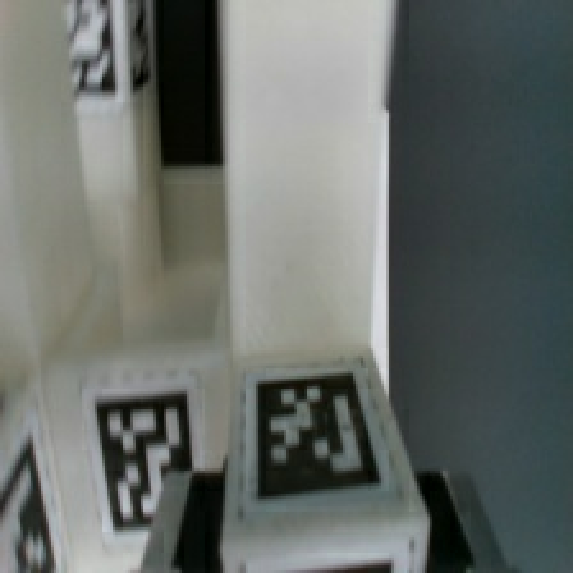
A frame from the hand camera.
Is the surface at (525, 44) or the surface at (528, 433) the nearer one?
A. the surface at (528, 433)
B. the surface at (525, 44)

B. the surface at (525, 44)

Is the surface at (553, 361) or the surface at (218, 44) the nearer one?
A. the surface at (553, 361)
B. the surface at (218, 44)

B. the surface at (218, 44)

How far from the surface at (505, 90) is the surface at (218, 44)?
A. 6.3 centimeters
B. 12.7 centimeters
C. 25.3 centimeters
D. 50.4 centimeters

B. 12.7 centimeters

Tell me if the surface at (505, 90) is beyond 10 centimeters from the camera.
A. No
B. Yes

B. Yes

